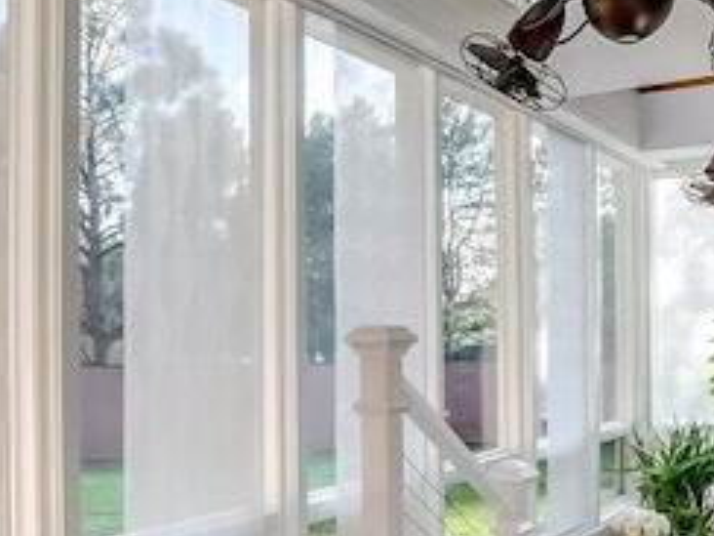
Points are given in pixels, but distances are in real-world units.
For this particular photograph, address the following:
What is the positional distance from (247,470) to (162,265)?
69cm

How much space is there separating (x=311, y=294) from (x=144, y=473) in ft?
2.91

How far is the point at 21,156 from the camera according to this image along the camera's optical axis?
223 centimetres

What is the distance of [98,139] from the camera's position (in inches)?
94.3

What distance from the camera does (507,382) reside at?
426cm

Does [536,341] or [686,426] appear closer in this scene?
[536,341]

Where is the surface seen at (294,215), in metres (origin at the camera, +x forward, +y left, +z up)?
(2.96, 0.20, 0.16)

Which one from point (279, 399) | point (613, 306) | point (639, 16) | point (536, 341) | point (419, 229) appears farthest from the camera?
point (613, 306)

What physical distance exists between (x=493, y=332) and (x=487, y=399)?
31 cm

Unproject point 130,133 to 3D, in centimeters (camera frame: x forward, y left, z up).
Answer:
(246, 60, 35)

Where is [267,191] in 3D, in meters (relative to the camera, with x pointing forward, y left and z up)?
(2.93, 0.28, 0.23)

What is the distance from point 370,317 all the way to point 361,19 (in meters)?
1.06

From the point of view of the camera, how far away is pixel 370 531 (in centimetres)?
247

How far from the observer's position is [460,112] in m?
4.07

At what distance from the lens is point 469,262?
13.2ft

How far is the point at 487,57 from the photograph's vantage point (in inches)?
98.5

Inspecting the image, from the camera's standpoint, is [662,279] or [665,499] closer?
[665,499]

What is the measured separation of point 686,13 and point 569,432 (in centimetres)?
212

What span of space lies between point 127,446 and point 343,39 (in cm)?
168

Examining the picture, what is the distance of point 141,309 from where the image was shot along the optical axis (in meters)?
2.44

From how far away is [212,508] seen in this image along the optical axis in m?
2.60

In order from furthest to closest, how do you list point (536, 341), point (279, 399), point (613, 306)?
point (613, 306) > point (536, 341) > point (279, 399)

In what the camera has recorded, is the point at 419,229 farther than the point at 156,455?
Yes
